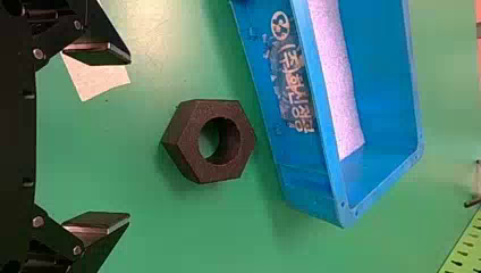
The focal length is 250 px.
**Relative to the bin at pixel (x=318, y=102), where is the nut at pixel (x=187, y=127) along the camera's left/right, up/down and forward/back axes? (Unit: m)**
left by 0.132 m, down by 0.027 m, back by 0.018 m

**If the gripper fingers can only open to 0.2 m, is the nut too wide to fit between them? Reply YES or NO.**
NO

